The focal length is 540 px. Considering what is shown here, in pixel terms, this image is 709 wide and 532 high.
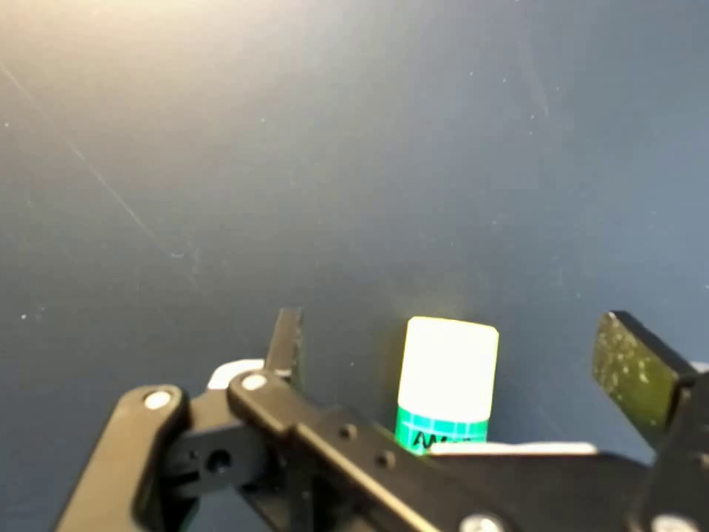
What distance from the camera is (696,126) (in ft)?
0.685

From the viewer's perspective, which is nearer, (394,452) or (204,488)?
(394,452)

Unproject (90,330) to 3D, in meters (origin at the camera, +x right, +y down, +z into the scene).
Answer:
(-0.097, 0.024, 0.199)

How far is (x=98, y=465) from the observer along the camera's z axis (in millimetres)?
89

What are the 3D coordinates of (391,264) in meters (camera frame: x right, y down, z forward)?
(0.014, 0.000, 0.204)

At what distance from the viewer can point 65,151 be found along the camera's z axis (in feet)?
0.657

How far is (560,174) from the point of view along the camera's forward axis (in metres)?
0.207

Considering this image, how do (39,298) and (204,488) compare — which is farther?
(39,298)

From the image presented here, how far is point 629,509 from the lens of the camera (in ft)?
0.246

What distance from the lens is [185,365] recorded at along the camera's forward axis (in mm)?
200

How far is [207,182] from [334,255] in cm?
5.4

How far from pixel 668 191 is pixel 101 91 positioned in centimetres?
21.7

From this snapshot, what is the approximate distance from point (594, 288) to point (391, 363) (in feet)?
0.270

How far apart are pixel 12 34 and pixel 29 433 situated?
14.7 cm

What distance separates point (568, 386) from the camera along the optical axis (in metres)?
0.205

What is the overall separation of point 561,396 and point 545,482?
0.126 meters

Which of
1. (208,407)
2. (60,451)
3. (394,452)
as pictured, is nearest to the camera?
(394,452)

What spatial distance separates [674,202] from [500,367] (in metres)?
0.092

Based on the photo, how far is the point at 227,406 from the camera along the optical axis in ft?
0.371

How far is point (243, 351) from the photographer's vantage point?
0.201 metres

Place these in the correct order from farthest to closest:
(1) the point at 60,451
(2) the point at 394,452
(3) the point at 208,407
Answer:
(1) the point at 60,451
(3) the point at 208,407
(2) the point at 394,452

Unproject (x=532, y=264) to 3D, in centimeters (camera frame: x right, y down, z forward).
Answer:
(6.7, 0.0, 20.6)

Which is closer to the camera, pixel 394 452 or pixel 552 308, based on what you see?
pixel 394 452
